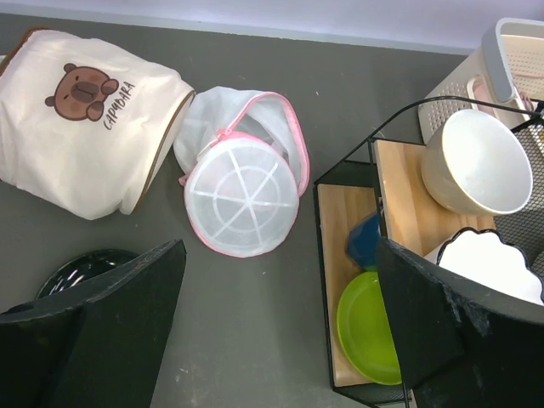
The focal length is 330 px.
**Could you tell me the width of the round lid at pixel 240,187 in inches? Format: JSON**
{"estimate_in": 5.8}

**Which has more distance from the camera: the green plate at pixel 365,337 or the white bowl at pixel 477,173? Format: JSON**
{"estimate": "green plate"}

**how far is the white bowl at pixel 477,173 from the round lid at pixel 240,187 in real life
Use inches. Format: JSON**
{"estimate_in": 10.9}

